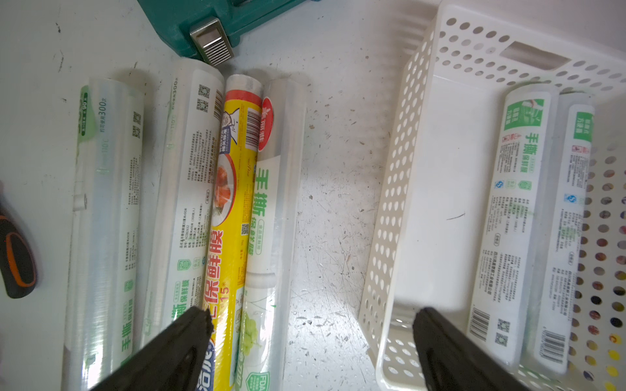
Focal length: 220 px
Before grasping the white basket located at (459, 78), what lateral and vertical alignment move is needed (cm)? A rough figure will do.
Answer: Right: 19 centimetres, up: 9 centimetres.
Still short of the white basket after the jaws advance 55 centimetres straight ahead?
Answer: No.
